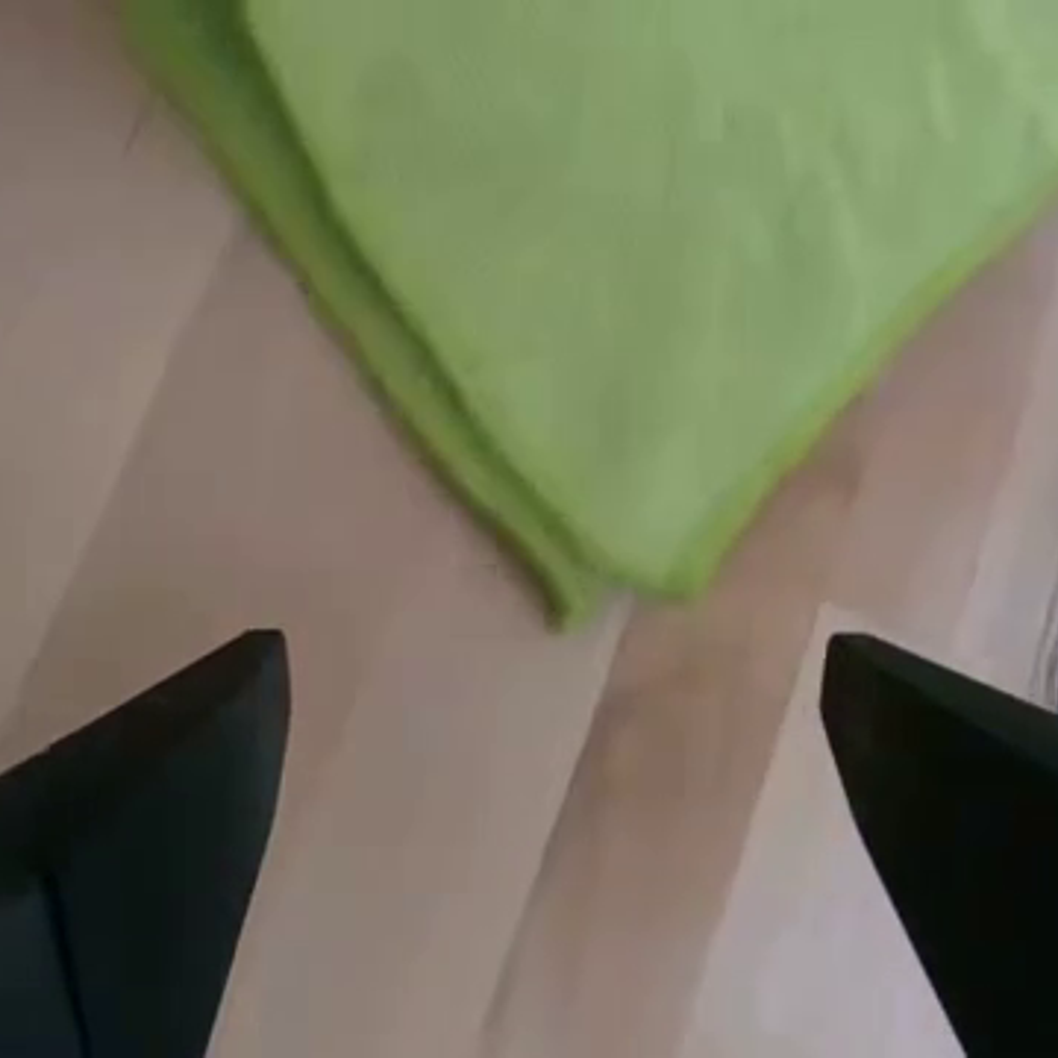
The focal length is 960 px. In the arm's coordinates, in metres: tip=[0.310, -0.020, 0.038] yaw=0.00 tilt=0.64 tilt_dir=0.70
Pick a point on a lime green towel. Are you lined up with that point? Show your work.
Lime green towel: at (630, 207)
Where the gripper would land, going straight down: (352, 660)
Gap right in the image ~ 0.051 m
Gap up in the image ~ 0.081 m
Image right, in the arm's axes = (cos(yaw), sin(yaw)) = (cos(0.00), sin(0.00)) = (1.000, 0.000)
Image up, in the arm's axes = (-sin(yaw), cos(yaw)) = (0.000, 1.000)
Move = gap right * image right + gap up * image up = 0.051 * (1.000, 0.000) + 0.081 * (0.000, 1.000) = (0.051, 0.081) m
New position = tip + move = (0.310, -0.020) + (0.051, 0.081) = (0.361, 0.061) m
Distance to move = sqrt(0.051**2 + 0.081**2) = 0.096 m
Lined up (within 0.02 m)? 0.096 >= 0.02, so no
